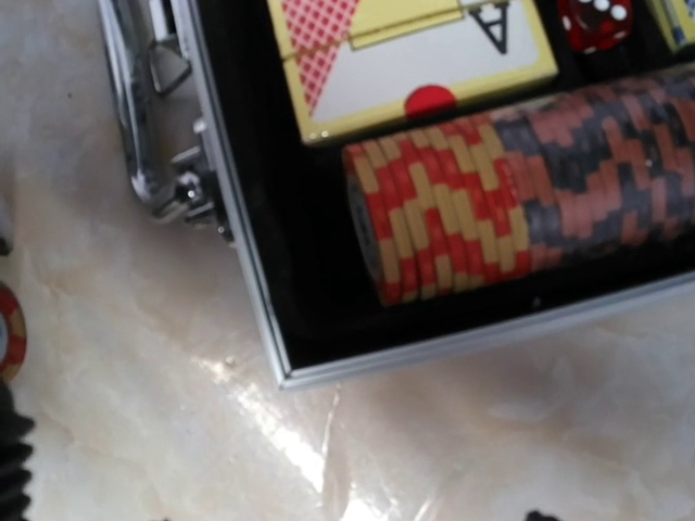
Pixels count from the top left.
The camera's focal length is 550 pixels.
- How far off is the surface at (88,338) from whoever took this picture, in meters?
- 0.177 m
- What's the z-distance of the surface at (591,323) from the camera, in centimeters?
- 14.7 cm
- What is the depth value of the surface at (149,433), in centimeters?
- 17.3 cm
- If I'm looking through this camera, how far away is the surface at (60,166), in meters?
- 0.178 m
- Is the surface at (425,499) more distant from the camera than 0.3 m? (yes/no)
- no
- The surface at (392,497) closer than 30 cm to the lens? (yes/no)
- yes
